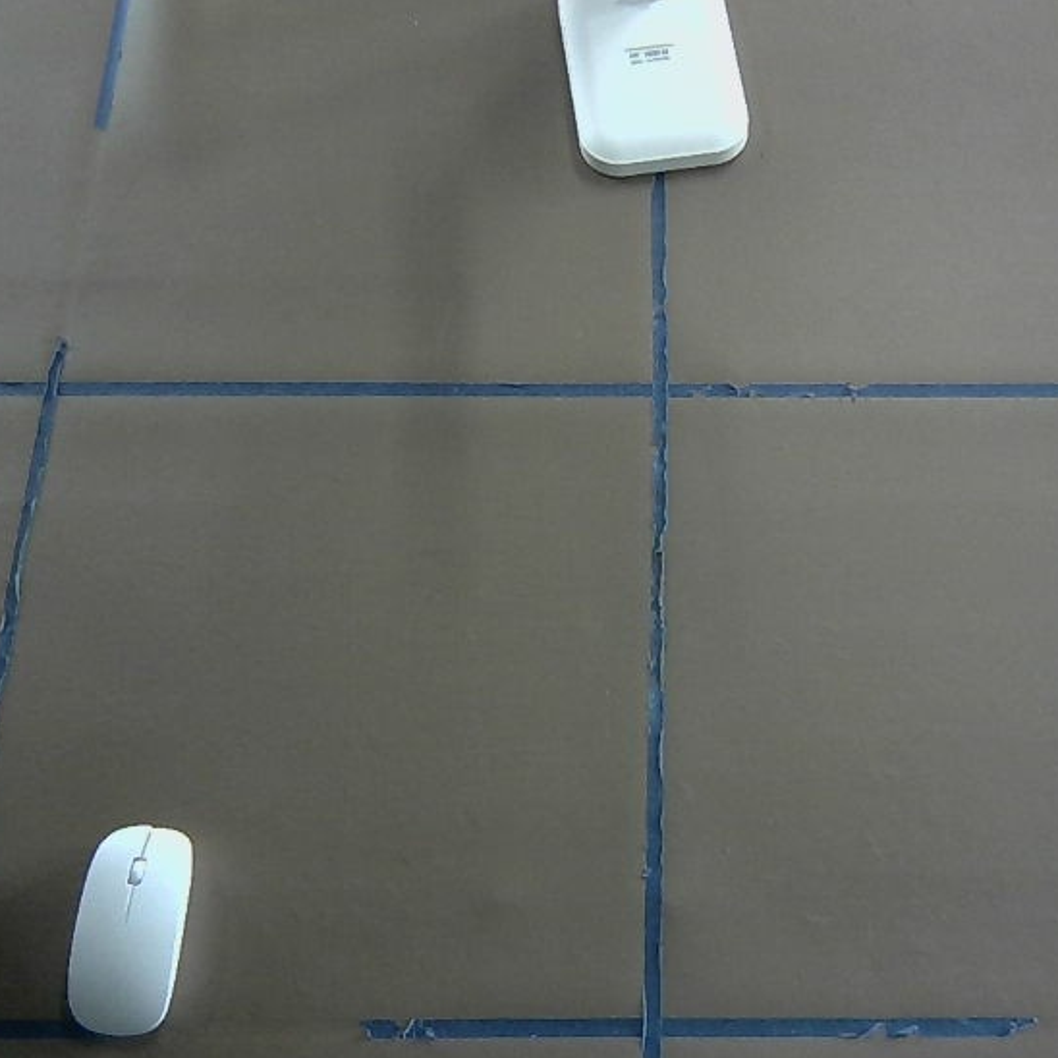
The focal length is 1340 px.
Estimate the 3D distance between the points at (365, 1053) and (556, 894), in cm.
13.6
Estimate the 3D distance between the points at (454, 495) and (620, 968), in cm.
31.6
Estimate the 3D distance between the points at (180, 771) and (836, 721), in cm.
39.8
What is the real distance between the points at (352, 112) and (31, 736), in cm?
48.7
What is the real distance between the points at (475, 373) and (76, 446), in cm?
26.7
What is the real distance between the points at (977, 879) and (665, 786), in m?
0.192
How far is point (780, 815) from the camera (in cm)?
79.9
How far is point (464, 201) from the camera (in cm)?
95.0
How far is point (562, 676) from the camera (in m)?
0.828
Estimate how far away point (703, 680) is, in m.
0.828
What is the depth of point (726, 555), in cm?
85.9
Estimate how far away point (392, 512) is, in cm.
86.8
